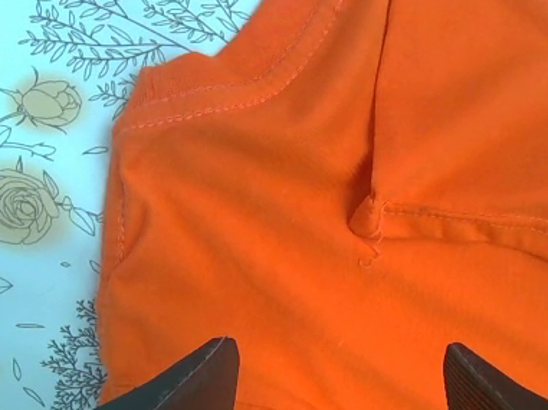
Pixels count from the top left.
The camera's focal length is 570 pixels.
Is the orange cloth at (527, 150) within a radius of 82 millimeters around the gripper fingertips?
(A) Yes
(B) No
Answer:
B
